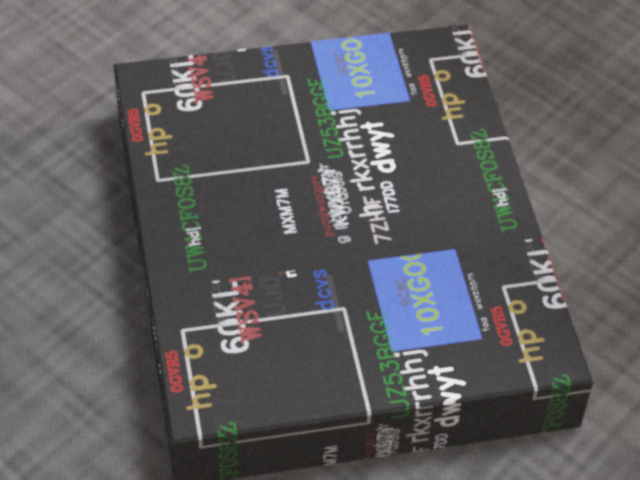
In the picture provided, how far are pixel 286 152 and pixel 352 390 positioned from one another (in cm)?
8.7

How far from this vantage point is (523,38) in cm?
55.5

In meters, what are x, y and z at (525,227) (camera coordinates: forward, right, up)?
(0.471, 0.060, 0.004)

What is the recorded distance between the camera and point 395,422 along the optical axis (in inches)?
17.17

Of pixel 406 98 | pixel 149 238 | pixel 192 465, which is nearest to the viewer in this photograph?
pixel 192 465

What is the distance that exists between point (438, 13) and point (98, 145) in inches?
5.06

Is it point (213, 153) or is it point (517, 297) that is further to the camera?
point (213, 153)

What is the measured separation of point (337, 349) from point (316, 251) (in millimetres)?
34

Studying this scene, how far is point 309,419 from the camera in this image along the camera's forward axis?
0.428 meters

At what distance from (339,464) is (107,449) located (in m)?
0.064

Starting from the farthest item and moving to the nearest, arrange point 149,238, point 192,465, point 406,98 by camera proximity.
point 406,98
point 149,238
point 192,465

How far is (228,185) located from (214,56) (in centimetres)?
5.4

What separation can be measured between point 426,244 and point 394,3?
0.420ft

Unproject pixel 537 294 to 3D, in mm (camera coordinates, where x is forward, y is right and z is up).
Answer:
(456, 61, -15)

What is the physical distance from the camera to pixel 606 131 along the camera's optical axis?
0.529m

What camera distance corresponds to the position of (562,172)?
1.697 feet

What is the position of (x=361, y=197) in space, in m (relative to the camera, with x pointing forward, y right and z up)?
(0.477, 0.012, 0.012)

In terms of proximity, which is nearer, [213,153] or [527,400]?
[527,400]

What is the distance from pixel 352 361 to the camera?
440 mm

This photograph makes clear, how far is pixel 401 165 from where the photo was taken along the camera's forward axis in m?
0.485

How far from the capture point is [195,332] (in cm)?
44.5

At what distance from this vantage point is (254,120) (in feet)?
1.623

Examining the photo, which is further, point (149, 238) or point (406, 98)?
point (406, 98)
